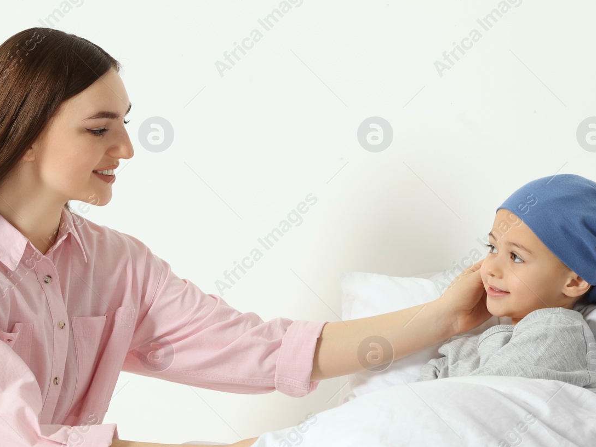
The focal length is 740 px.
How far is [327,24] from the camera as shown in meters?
1.72

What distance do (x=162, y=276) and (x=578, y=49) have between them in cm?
95

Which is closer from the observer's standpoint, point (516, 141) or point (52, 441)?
point (52, 441)

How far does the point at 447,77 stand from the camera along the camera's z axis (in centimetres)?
162

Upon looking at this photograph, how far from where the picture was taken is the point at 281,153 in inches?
70.0

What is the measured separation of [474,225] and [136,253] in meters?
0.72

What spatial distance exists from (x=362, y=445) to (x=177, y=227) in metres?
1.12

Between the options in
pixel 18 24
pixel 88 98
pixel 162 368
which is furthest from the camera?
pixel 18 24

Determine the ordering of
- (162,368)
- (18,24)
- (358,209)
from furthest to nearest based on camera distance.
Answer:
(18,24) → (358,209) → (162,368)

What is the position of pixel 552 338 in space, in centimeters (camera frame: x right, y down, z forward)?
(40, 18, 117)

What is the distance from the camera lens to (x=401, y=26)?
165cm

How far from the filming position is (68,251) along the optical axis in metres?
1.35

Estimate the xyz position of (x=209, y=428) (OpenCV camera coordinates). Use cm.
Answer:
(-23, 54, 194)

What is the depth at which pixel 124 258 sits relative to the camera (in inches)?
56.4

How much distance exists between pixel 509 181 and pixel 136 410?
116cm

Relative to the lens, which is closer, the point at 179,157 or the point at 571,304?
the point at 571,304

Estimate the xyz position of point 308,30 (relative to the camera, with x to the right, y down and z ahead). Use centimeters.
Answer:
(2, -45, 174)

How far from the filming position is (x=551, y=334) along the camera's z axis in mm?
1180

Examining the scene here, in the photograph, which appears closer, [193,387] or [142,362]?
[142,362]

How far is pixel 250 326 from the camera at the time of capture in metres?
1.44

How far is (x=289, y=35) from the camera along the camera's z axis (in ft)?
5.75

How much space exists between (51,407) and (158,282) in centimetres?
33

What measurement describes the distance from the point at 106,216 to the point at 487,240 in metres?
1.04
